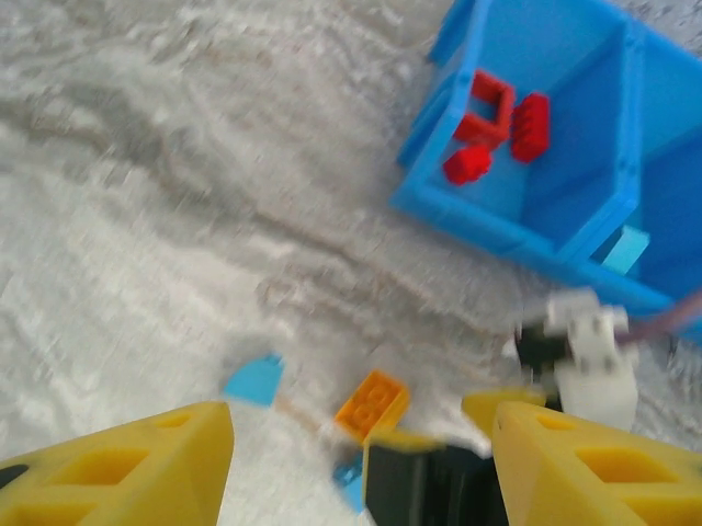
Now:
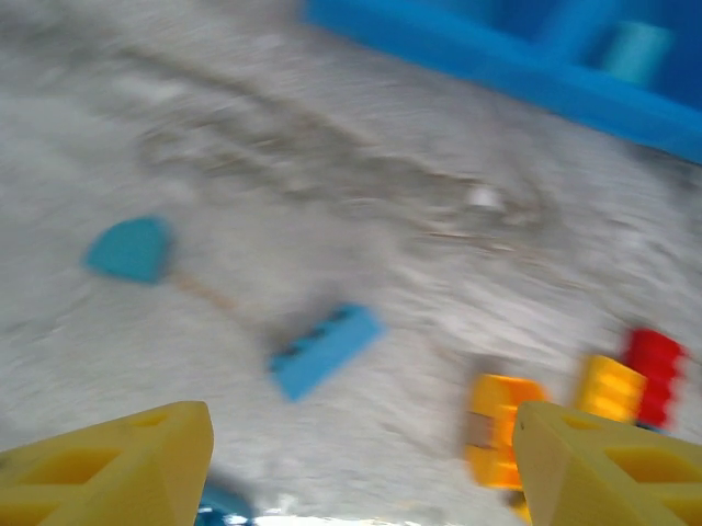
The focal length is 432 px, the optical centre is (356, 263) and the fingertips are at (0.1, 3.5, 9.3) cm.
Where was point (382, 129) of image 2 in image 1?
[438, 289]
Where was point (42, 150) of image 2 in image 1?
[190, 291]
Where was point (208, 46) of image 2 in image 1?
[318, 216]
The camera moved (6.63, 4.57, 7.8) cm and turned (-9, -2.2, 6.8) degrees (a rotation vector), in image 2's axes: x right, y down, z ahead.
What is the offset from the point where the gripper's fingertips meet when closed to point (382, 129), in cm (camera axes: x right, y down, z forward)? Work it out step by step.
Match in image 1: (438, 289)
Lens distortion: small
With the camera's turn undone = (438, 289) rotated by (9, 2.2, -6.8) degrees = (454, 210)
Parallax in y = 210 - 129 = 81 px
Pixels from centre = 210 - 263 = -53 px
Depth = (focal length * move down - pixels from centre * move ahead) / parallax = (432 * 4.57 - (-53) * 7.8) / 81 = (1974.24 - (-413.4)) / 81 = 2387.64 / 81 = 29.5 cm
Right of the camera = (x - centre x) * depth / focal length = (382 - 356) * 29.5 / 432 = 1.8 cm
Down from the camera = (y - centre y) * depth / focal length = (129 - 263) * 29.5 / 432 = -9.2 cm
Offset = (right, down, depth) - fingertips = (1.8, -9.2, 29.5) - (0.1, 3.5, 9.3) = (1.7, -12.7, 20.2) cm
Between the fingers? no
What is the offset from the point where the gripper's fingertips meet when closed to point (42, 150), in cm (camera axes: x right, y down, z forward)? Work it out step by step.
Match in image 1: (190, 291)
Lens distortion: small
With the camera's turn undone = (190, 291) rotated by (9, 2.2, -6.8) degrees = (209, 241)
Parallax in x = 209 - 42 = 167 px
Pixels from centre = 209 - 356 = -147 px
Depth = (focal length * move right - pixels from centre * move ahead) / parallax = (432 * 6.63 - (-147) * 7.8) / 167 = (2864.16 - (-1146.6)) / 167 = 4010.76 / 167 = 24.0 cm
Right of the camera ~ -17.7 cm
Down from the camera ~ -6.4 cm
Offset = (right, down, depth) - fingertips = (-17.7, -6.4, 24.0) - (0.1, 3.5, 9.3) = (-17.8, -9.9, 14.7) cm
Between the fingers? no
